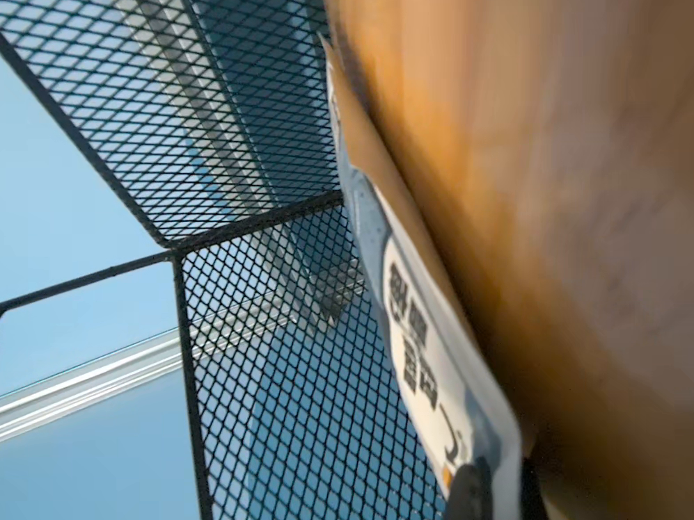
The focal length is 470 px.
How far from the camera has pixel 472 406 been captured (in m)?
0.089

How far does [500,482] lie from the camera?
0.261ft

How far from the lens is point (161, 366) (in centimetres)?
69.0

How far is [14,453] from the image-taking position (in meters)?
0.668

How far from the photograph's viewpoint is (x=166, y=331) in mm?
715

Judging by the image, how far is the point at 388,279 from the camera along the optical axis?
0.388ft

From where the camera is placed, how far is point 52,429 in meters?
0.676

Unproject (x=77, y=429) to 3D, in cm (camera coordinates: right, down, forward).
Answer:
(-30.0, 18.4, 67.0)

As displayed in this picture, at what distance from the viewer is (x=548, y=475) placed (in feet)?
0.318

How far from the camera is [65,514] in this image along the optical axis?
0.624 meters

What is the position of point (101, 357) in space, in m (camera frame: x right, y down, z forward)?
(-0.290, 0.111, 0.696)

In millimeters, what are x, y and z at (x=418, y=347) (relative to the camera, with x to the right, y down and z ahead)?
(17, 19, 111)
